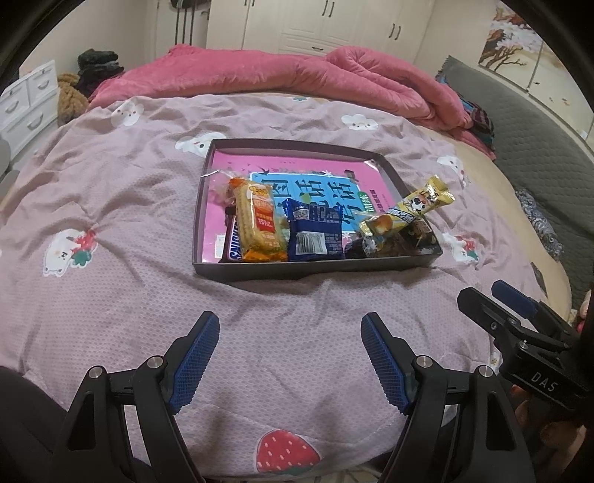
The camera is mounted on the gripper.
- Checking: how far is the purple packet at (234, 243) from my camera right now? (Unit: meters) Return JSON.
- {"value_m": 0.223}
- Who's closer to the camera, the orange biscuit pack at (260, 219) or the spot at pixel (466, 261)? Return JSON.
- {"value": "orange biscuit pack at (260, 219)"}
- how far apart the purple packet at (234, 243) and the orange biscuit pack at (260, 219)
(Unit: meters) Return JSON.
- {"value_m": 0.035}
- Looking at this photo, would you say the spot at pixel (111, 361) is nearer to the camera than the mauve bedspread at (111, 297)? Return JSON.
- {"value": true}
- Is the spot at pixel (245, 228) less than 0.3 metres away from where the picture was taken? Return JSON.
- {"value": true}
- Work out how far the spot at pixel (278, 62) is from the camera's viewpoint. (Unit: meters) Return JSON.
- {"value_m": 0.556}
- Out of the spot at pixel (351, 220) and the spot at pixel (125, 345), which one is the farther away? Return JSON.
- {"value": "spot at pixel (351, 220)"}
